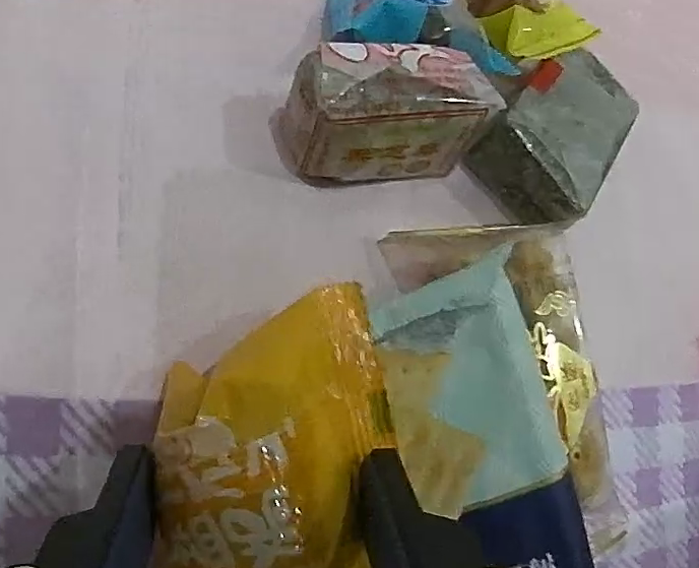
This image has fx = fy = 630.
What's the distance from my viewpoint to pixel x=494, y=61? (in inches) 6.8 inches
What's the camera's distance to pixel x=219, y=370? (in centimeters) 12.0 centimeters
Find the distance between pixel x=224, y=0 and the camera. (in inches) 6.9 inches
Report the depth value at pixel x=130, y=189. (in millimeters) 148 millimeters
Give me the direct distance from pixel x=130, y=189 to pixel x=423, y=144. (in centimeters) 7.7 centimeters
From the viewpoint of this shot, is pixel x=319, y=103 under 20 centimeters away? Yes
